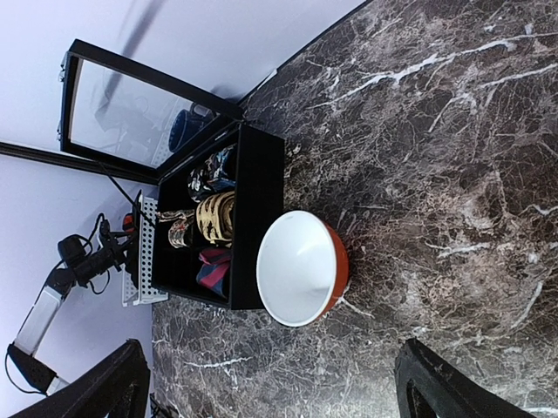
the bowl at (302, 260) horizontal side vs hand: Right.
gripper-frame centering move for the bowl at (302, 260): Right 0.035 metres and down 0.110 metres.
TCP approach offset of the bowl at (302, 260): 0.216 metres.
